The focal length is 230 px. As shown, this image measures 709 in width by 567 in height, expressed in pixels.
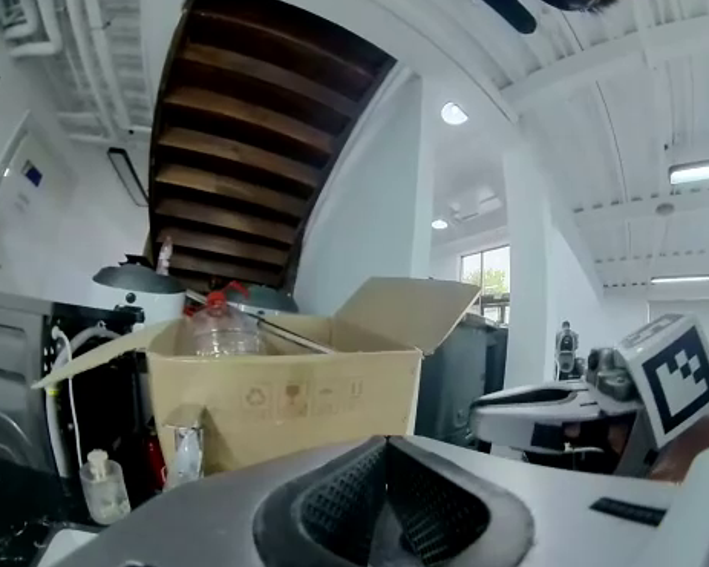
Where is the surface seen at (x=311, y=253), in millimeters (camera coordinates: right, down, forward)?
(-389, -274, 2127)

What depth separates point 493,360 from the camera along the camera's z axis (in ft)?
4.408

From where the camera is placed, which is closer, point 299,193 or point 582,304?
point 299,193

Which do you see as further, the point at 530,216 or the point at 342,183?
the point at 342,183

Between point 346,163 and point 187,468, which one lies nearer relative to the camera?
point 187,468

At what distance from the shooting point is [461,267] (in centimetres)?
380.0

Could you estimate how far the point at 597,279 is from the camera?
3.463 metres

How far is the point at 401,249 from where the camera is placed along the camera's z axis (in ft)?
3.036

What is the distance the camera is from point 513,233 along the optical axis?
1.398 m

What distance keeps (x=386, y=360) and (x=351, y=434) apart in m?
0.171

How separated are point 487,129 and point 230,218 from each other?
2.094m

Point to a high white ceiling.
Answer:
[630,131]

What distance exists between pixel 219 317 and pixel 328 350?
0.322 m

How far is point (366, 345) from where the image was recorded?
71.4 centimetres

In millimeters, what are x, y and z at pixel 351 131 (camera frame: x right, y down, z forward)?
(-42, -1059, 1509)

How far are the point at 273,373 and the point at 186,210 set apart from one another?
6.372 feet

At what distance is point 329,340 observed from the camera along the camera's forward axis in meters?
0.940

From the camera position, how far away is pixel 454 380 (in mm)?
952

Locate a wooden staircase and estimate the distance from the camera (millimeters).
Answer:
(244, 131), 1432 millimeters
